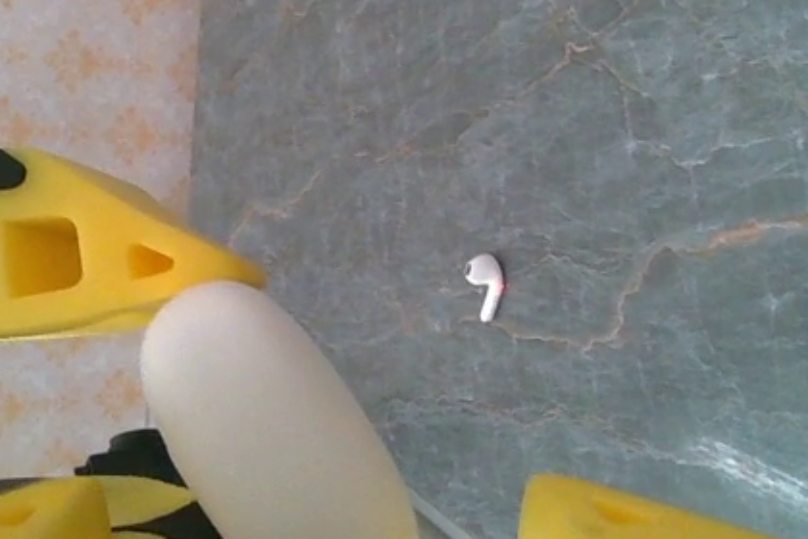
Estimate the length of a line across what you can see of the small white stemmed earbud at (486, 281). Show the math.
True size ≈ 2.6 cm
Endpoints: (478, 257), (496, 308)
Size in pixels = √((496 − 478)² + (308 − 257)²) = 54 px
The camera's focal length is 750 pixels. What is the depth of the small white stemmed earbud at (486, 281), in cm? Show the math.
Depth = focal length × true size / size in pixels = 750 × 2.6 / 54 = 36.1 cm
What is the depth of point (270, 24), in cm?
57.0
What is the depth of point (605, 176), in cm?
30.8
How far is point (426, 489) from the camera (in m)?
0.414
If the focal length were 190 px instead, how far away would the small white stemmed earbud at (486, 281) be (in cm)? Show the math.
Depth = focal length × true size / size in pixels = 190 × 2.6 / 54 = 9.1 cm
